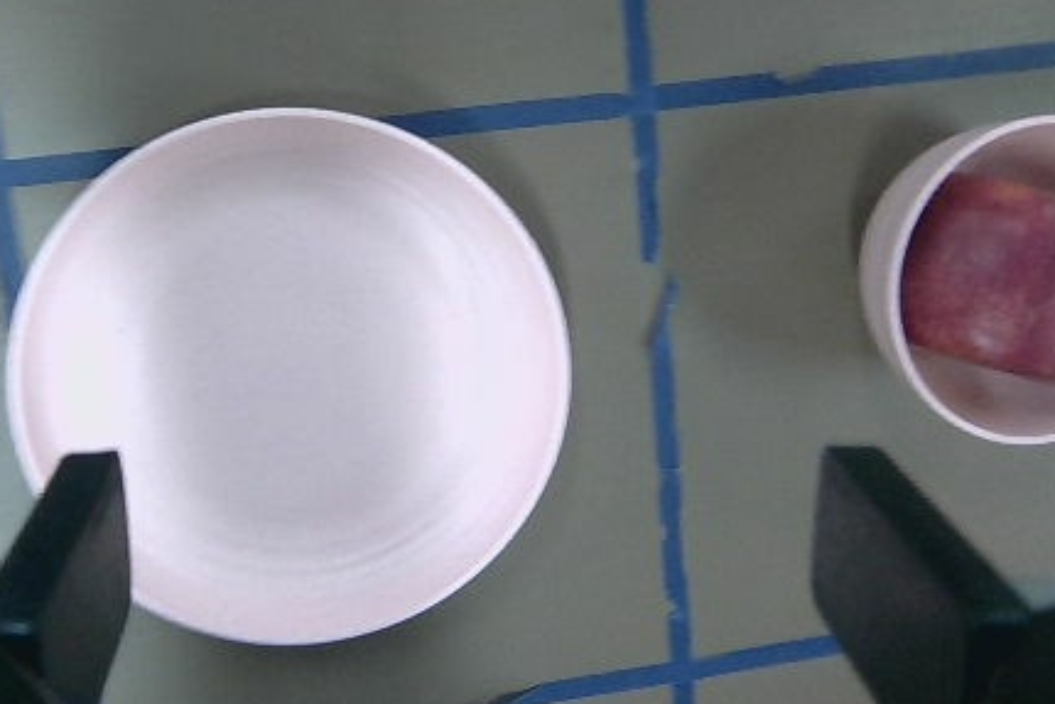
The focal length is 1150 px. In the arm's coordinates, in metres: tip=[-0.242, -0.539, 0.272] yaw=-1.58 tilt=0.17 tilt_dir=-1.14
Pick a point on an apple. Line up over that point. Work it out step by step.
Apple: pixel (1007, 273)
Going straight down, the gripper lands at: (325, 211)
Error right in the image ~ 0.237 m
Error up in the image ~ -0.024 m
Image right, in the arm's axes = (cos(yaw), sin(yaw)) = (cos(-1.58), sin(-1.58)) = (-0.009, -1.000)
Image up, in the arm's axes = (-sin(yaw), cos(yaw)) = (1.000, -0.009)
Move = error right * image right + error up * image up = 0.237 * (-0.009, -1.000) + (-0.024) * (1.000, -0.009) = (-0.026, -0.237) m
Target = tip + move = (-0.242, -0.539) + (-0.026, -0.237) = (-0.268, -0.776) m
Distance to move = sqrt((-0.026)**2 + (-0.237)**2) = 0.238 m
Lined up before moving (within 0.02 m)? 0.238 >= 0.02, so no
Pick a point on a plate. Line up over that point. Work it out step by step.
Plate: pixel (293, 310)
Going straight down, the gripper lands at: (325, 211)
Error right in the image ~ -0.013 m
Error up in the image ~ -0.037 m
Image right, in the arm's axes = (cos(yaw), sin(yaw)) = (cos(-1.58), sin(-1.58)) = (-0.009, -1.000)
Image up, in the arm's axes = (-sin(yaw), cos(yaw)) = (1.000, -0.009)
Move = error right * image right + error up * image up = -0.013 * (-0.009, -1.000) + (-0.037) * (1.000, -0.009) = (-0.037, 0.013) m
Target = tip + move = (-0.242, -0.539) + (-0.037, 0.013) = (-0.279, -0.526) m
Distance to move = sqrt((-0.037)**2 + 0.013**2) = 0.039 m
Lined up before moving (within 0.02 m)? 0.039 >= 0.02, so no
